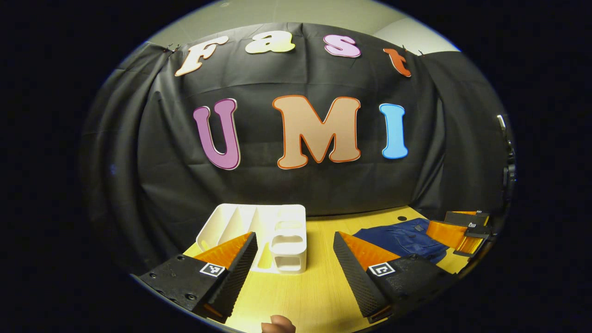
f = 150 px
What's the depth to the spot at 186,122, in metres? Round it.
about 0.43 metres
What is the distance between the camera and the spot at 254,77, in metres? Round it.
about 0.39 metres
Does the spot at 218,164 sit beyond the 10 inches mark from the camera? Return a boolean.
true
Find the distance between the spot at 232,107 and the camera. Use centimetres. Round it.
about 41 centimetres
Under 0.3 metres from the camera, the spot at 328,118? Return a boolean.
false
